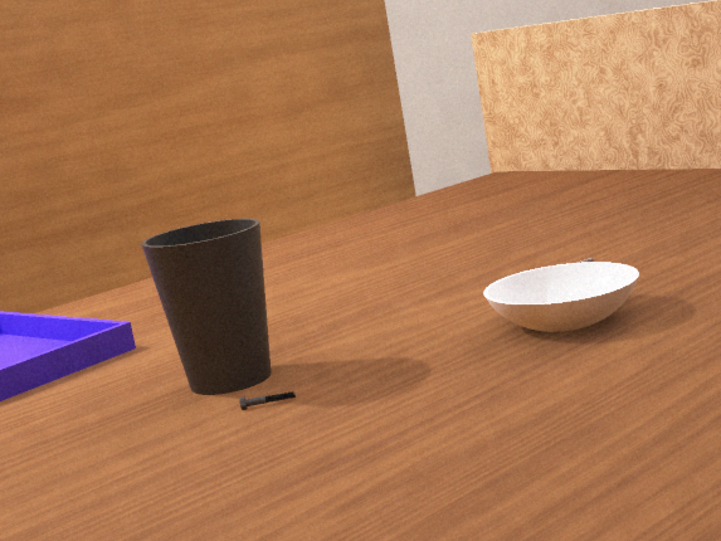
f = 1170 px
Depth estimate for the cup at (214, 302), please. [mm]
About 814mm
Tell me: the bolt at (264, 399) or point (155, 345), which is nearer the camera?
The bolt at (264, 399)
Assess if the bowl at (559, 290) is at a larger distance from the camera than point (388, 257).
No
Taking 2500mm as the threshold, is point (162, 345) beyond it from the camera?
No
